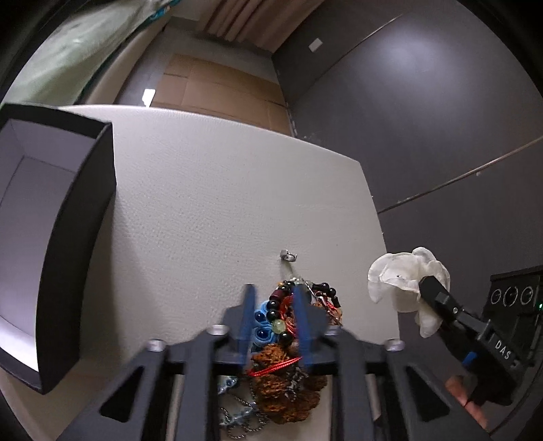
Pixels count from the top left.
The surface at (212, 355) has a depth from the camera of 6.5 centimeters.
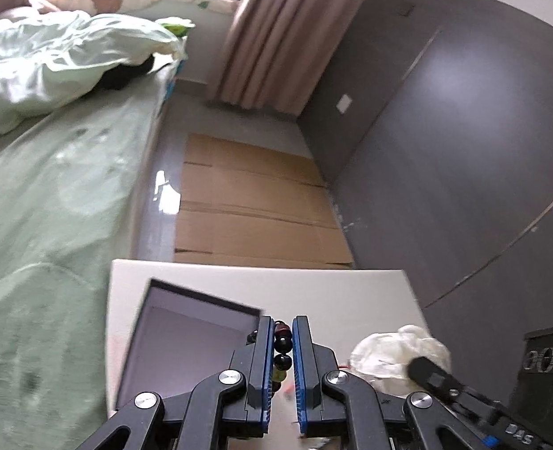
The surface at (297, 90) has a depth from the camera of 151.1 centimeters.
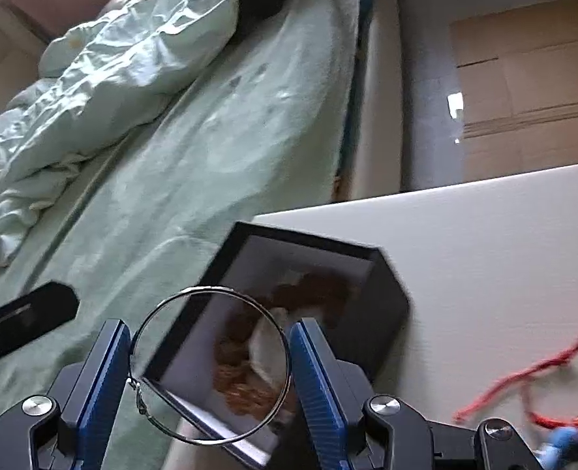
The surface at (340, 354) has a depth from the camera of 17.2 centimeters.
